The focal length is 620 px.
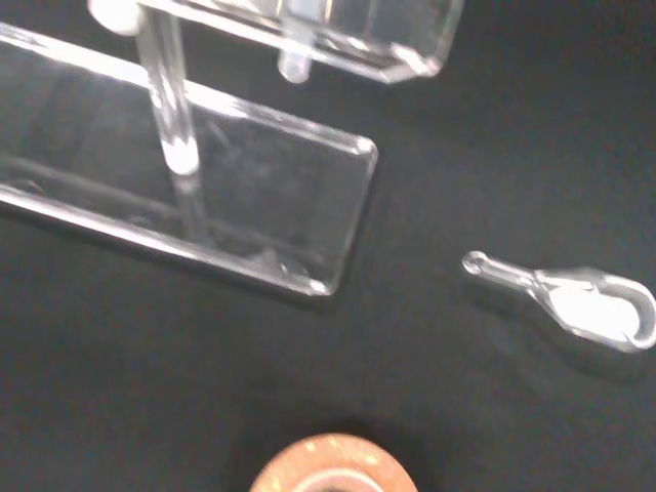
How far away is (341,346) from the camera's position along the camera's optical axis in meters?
0.32

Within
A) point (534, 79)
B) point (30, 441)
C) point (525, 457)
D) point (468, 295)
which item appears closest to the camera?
point (30, 441)

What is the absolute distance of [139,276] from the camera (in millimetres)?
317

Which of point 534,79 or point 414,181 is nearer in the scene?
point 414,181

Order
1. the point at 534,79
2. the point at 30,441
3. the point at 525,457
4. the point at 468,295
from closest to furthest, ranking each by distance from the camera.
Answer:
the point at 30,441, the point at 525,457, the point at 468,295, the point at 534,79

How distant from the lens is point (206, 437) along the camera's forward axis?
296 millimetres

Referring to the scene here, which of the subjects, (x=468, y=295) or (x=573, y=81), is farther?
(x=573, y=81)

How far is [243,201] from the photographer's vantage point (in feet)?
1.11

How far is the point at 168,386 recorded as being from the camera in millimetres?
301

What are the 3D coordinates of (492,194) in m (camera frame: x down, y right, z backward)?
(-0.030, 0.092, -0.360)

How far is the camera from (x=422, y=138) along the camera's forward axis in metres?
0.37

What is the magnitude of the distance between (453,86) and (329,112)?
80 mm

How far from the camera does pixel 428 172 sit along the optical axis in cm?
35.9

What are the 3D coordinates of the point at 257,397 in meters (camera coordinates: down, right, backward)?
(0.073, -0.036, -0.305)

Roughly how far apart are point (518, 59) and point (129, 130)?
239 millimetres

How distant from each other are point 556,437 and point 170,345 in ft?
0.65

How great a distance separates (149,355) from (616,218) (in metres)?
0.27

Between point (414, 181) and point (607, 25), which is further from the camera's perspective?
point (607, 25)

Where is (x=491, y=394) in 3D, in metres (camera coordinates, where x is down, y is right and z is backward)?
(0.075, 0.082, -0.321)

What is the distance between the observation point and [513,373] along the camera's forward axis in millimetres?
326

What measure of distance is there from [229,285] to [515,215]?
165 mm

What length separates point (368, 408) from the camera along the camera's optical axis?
310mm

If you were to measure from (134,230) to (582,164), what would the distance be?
25.9 centimetres
